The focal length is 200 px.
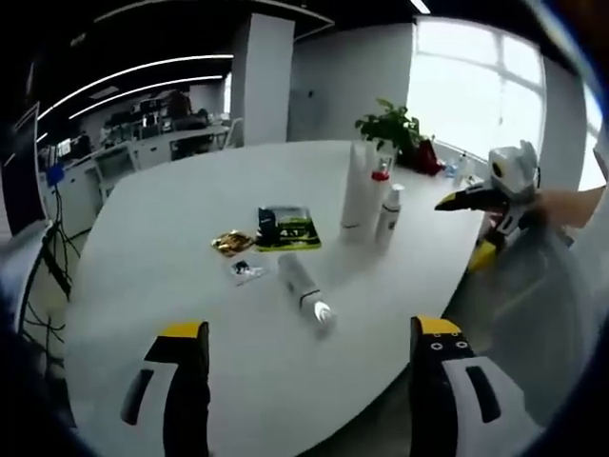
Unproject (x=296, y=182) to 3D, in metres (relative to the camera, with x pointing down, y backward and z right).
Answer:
(-0.146, -0.627, -0.040)

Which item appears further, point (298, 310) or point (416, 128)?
point (416, 128)

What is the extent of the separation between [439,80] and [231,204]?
2637 millimetres

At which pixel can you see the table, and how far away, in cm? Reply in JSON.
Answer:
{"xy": [171, 238], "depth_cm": 34.9}

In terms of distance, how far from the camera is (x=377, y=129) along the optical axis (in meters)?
0.936

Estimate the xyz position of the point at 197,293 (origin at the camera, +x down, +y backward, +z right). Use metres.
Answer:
(0.096, -0.253, -0.164)

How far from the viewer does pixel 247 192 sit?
0.543 m

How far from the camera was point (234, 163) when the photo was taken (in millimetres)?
790

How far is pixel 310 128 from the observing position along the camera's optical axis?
10.659 feet

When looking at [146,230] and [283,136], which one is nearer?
[146,230]

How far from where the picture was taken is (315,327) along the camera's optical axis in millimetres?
233

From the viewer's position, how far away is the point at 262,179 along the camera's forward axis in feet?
2.087

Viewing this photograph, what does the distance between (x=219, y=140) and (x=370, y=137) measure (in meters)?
2.716

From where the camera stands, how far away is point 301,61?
2.758 m

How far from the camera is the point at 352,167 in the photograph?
1.014ft

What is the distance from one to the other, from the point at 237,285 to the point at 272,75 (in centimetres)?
307.4

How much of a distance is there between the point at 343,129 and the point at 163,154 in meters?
2.518

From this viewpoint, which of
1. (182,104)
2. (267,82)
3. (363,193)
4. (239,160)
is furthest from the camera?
(182,104)
